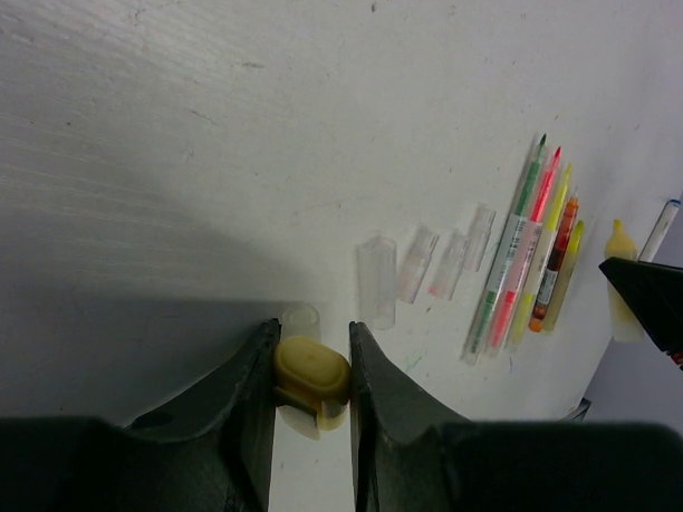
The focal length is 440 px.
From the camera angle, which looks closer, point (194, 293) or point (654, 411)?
point (194, 293)

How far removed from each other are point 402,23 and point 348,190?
5.6 centimetres

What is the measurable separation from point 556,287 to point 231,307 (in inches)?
11.79

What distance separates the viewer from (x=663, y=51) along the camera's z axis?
33.4 cm

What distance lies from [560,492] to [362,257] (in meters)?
0.14

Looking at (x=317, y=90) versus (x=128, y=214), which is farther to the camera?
(x=317, y=90)

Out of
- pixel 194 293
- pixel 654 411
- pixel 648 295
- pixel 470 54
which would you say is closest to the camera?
pixel 194 293

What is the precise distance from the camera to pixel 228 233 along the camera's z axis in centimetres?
12.5

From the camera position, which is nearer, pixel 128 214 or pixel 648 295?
pixel 128 214

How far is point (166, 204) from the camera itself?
109 millimetres

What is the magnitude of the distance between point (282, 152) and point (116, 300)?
60 millimetres

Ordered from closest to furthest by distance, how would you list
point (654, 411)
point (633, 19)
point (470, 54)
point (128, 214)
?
point (128, 214), point (470, 54), point (633, 19), point (654, 411)

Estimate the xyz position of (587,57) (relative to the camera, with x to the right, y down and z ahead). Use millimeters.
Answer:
(141, -113, 245)

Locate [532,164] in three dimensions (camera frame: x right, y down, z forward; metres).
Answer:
(0.106, -0.051, 0.239)

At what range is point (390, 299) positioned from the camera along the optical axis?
0.20 m

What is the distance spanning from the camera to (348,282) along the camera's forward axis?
17.1cm

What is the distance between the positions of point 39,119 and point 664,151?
56.0 centimetres

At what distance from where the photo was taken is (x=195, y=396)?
85 mm

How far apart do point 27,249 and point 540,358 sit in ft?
1.42

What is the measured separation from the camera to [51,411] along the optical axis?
0.11 meters

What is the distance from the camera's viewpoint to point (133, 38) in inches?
3.59

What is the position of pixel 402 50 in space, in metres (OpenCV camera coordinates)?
(0.020, -0.069, 0.145)

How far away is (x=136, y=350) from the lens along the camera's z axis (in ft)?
0.39
